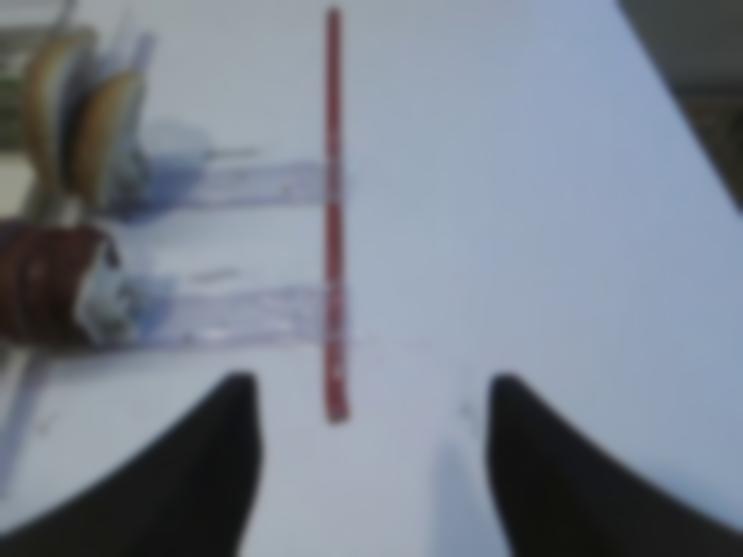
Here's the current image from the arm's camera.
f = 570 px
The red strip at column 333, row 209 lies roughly 276 millimetres from the fingertips.
